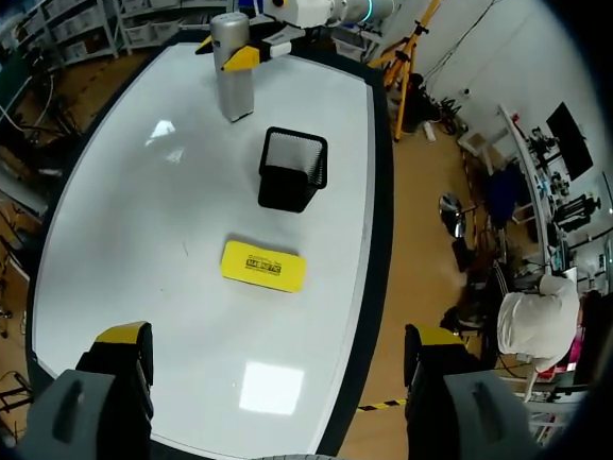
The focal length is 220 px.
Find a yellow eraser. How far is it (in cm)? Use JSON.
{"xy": [245, 262], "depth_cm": 28.5}
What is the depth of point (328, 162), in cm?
37.7
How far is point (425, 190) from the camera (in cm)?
140.5
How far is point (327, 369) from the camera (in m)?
0.285
